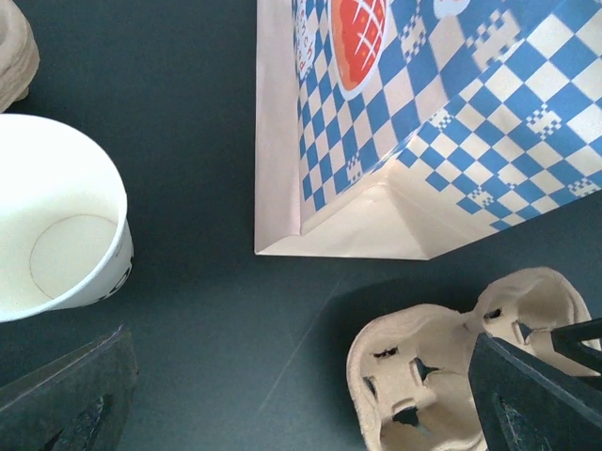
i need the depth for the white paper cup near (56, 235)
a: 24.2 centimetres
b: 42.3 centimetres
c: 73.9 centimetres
a: 24.2 centimetres
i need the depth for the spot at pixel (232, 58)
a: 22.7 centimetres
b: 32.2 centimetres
b: 32.2 centimetres
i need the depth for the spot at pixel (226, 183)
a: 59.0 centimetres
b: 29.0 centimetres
b: 29.0 centimetres
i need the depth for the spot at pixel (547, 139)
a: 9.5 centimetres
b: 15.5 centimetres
b: 15.5 centimetres
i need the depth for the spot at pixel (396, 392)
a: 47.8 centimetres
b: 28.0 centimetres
b: 28.0 centimetres
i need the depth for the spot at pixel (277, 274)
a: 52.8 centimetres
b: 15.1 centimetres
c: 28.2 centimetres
c: 28.2 centimetres
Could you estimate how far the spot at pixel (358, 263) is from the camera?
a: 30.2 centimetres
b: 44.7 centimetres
a: 30.2 centimetres
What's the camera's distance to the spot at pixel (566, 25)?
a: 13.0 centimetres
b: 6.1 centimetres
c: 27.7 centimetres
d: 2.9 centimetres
a: 13.0 centimetres
